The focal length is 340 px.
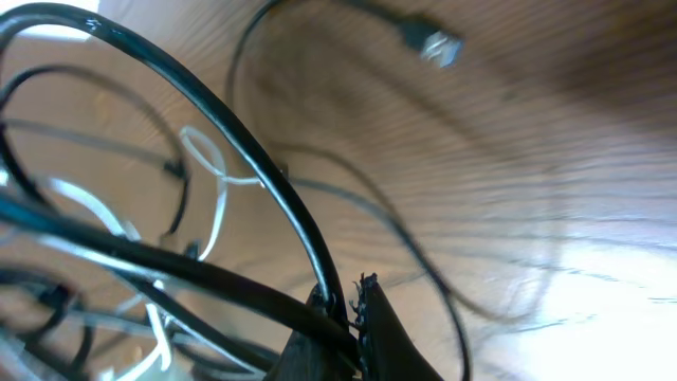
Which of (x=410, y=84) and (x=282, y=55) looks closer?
(x=410, y=84)

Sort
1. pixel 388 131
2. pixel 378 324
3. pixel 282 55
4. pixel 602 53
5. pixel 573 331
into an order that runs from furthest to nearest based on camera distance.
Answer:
pixel 282 55, pixel 388 131, pixel 573 331, pixel 602 53, pixel 378 324

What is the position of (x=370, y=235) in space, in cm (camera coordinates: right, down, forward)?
(2.4, 3.1, 23.0)

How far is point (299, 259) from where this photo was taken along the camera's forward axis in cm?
29.9

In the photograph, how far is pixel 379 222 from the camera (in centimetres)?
22.3

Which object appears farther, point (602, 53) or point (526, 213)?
point (526, 213)

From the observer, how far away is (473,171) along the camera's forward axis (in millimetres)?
170

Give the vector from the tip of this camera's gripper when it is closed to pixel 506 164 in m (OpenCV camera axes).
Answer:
(0.079, -0.046, 0.063)

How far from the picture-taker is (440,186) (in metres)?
0.18

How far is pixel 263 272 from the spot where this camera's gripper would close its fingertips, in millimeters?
275

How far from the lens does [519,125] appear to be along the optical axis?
0.15 meters

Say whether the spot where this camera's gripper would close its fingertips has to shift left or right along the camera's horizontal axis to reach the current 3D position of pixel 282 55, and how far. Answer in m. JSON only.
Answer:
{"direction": "left", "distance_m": 0.041}

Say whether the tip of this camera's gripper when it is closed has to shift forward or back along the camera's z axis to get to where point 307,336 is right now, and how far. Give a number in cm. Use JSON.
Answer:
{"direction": "back", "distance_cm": 2.5}

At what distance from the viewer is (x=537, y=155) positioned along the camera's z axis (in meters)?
0.15

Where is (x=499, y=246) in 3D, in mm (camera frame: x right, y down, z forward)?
(80, 28, 166)

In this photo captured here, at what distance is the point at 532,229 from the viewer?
154mm

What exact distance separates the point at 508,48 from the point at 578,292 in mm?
109

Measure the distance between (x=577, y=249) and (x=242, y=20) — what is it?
0.30 meters

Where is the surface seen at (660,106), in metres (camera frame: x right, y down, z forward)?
(0.111, -0.028, 0.116)

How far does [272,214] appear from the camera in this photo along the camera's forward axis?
0.32 m

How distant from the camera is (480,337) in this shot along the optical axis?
0.18 meters

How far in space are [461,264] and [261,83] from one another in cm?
21.6

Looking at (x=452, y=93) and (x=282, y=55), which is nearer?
(x=452, y=93)

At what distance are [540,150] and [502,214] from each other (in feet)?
0.11

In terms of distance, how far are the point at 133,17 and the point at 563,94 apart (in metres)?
0.61

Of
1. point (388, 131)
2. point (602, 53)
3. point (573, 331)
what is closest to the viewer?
point (602, 53)

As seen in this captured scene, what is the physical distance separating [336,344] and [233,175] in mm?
328
